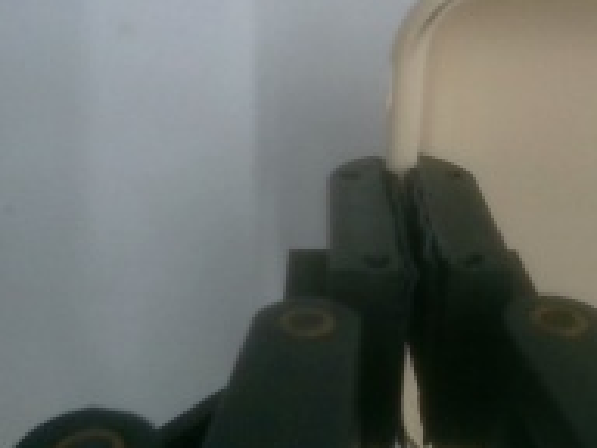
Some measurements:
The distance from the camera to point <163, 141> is 14cm.
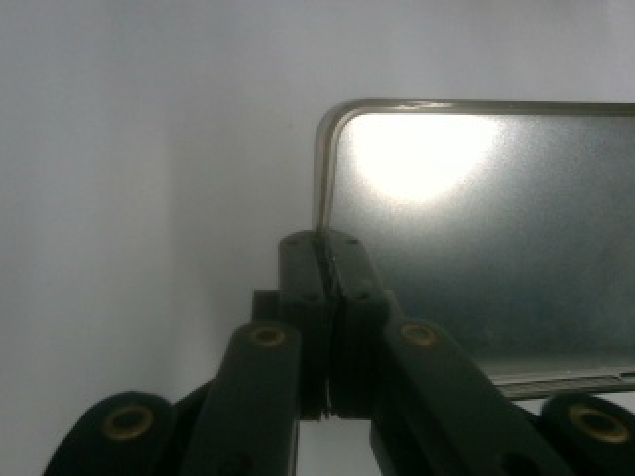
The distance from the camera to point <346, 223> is 11cm.
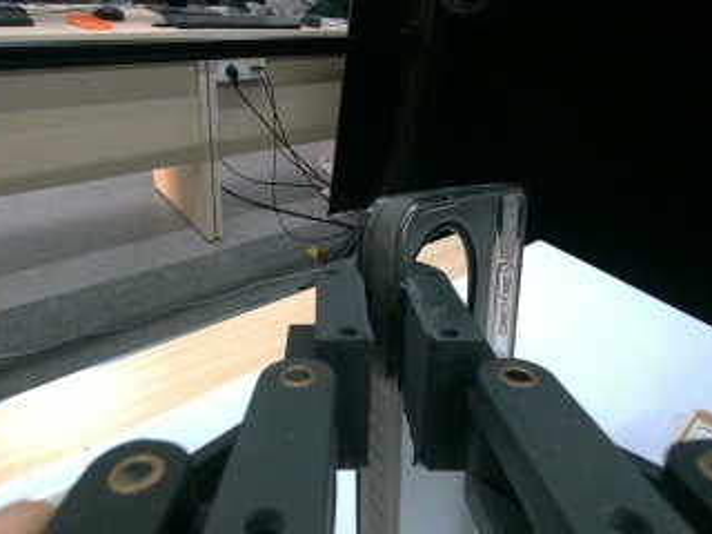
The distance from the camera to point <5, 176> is 133cm.
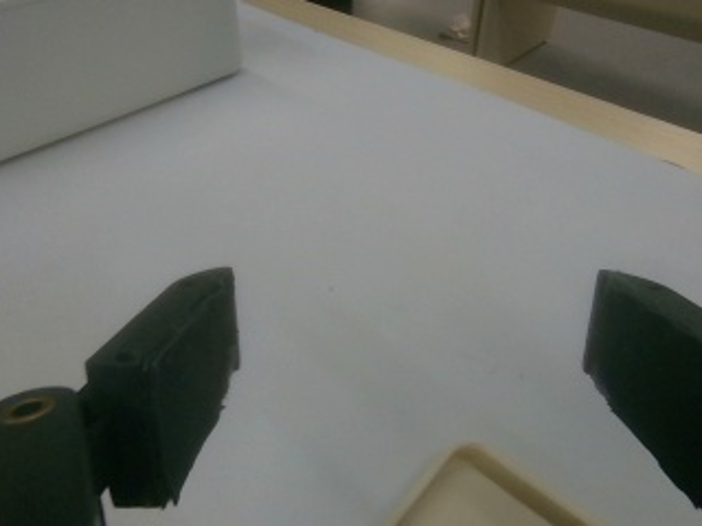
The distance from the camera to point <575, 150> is 33cm.
